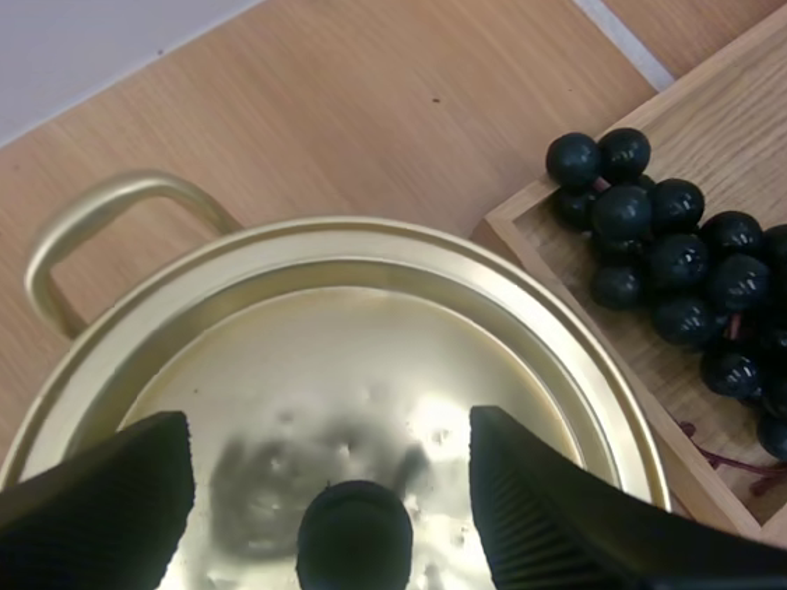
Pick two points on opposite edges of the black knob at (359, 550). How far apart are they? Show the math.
Real size ≈ 2.4 cm
Endpoints: (296, 547), (411, 554)
Apparent size = sqrt((411 - 296)^2 + (554 - 547)^2) = 115 px
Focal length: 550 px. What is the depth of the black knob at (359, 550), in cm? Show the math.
Depth = focal length * real size / apparent size = 550 * 2.4 / 115 = 11.5 cm
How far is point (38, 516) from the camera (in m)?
0.07
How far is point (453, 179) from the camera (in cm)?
24.1
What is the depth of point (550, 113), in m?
0.25
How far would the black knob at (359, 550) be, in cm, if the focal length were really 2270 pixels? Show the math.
Depth = focal length * real size / apparent size = 2270 * 2.4 / 115 = 47.4 cm
